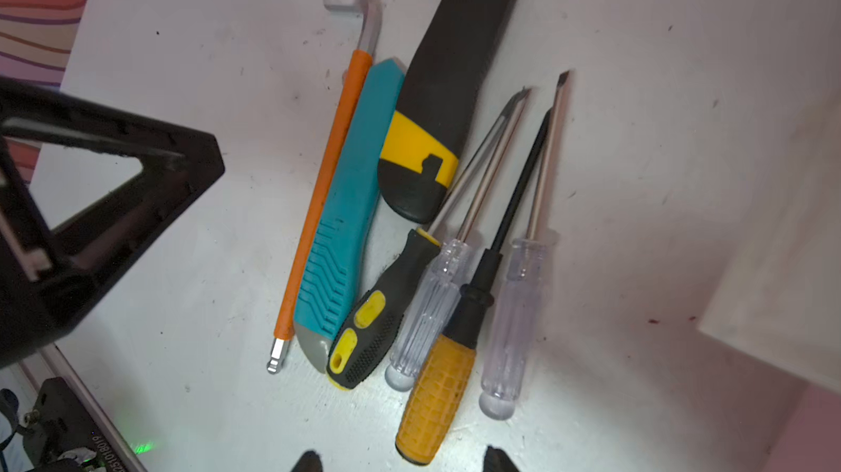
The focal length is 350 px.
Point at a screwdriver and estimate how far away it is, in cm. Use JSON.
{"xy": [442, 380], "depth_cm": 15.6}
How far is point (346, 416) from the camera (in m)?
0.197
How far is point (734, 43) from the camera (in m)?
0.137
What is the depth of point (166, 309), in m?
0.260
